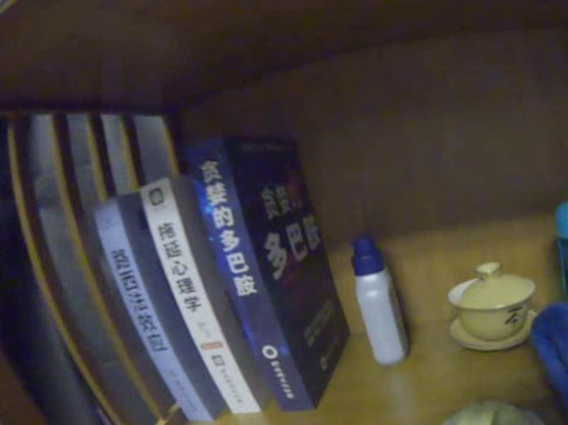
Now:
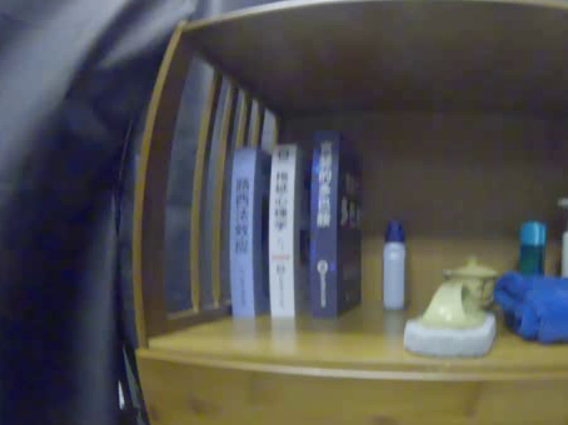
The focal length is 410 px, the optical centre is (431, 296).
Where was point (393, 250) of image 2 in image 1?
[370, 285]
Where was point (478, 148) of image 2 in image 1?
[463, 87]
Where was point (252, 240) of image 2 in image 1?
[164, 332]
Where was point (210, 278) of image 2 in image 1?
[136, 393]
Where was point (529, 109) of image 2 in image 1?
[528, 18]
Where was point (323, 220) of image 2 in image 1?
[244, 286]
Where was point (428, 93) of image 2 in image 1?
[360, 22]
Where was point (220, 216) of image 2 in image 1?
[110, 315]
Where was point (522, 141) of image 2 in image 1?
[527, 67]
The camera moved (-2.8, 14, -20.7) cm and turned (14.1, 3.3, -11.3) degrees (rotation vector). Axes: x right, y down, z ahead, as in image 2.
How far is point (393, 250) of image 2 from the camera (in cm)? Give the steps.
Same point in image 1: (370, 285)
Lens distortion: too large to triangulate
Depth ≈ 56.4 cm
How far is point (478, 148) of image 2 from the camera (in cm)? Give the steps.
Same point in image 1: (463, 87)
Lens distortion: too large to triangulate
Depth ≈ 64.7 cm
